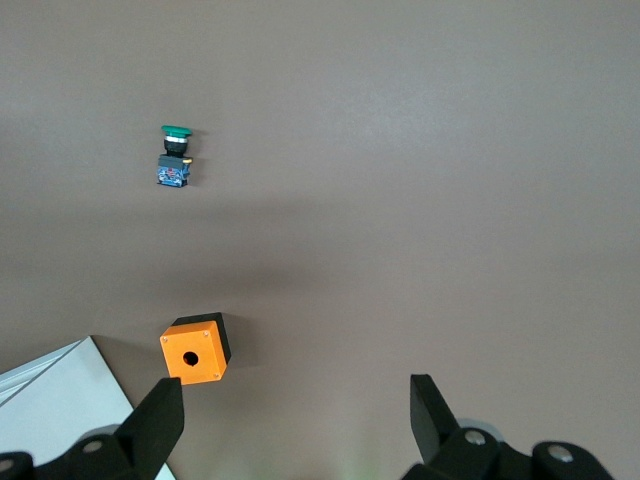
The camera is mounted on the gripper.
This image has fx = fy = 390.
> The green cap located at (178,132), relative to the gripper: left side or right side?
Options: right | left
left
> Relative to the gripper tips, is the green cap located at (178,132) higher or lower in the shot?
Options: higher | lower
higher
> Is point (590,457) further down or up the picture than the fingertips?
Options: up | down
down
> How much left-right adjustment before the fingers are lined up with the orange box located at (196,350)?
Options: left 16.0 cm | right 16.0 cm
left 16.0 cm
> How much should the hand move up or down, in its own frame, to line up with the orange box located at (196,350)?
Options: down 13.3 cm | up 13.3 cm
down 13.3 cm
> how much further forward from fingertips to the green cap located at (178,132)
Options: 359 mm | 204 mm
359 mm
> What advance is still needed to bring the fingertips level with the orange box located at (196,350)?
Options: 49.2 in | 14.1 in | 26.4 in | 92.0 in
14.1 in
